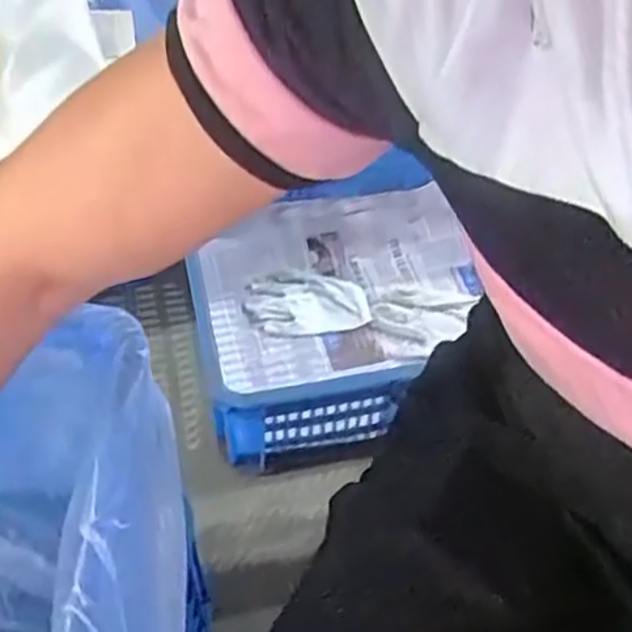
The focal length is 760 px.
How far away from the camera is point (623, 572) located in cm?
42.7

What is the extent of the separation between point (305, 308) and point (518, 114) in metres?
0.861

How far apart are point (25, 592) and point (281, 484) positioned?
0.407m

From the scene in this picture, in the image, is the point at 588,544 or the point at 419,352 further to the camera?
the point at 419,352

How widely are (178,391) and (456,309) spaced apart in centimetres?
41.0

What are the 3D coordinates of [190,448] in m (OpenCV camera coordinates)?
(-0.163, 0.171, 0.982)

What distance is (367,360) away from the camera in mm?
1056

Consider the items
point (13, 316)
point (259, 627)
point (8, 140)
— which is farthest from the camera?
point (8, 140)

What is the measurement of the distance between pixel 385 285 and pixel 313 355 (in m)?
0.183

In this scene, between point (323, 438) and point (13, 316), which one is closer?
point (13, 316)

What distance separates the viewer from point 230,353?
3.427 feet

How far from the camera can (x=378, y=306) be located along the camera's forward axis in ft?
3.601

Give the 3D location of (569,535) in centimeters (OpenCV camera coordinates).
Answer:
(14.1, 12.2, 42.6)

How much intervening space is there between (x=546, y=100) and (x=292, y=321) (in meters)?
0.853

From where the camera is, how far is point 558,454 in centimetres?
44.2

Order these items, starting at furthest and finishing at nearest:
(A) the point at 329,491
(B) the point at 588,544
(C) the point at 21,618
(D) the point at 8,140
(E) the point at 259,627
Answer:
(D) the point at 8,140 → (A) the point at 329,491 → (E) the point at 259,627 → (C) the point at 21,618 → (B) the point at 588,544

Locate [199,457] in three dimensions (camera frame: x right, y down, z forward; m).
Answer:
(-0.150, 0.183, 0.979)

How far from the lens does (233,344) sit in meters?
1.074

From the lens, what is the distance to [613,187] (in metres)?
0.244

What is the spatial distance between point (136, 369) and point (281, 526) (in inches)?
21.32

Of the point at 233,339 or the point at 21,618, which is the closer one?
the point at 21,618

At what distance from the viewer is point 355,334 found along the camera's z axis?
1071mm

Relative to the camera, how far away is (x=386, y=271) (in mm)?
1169
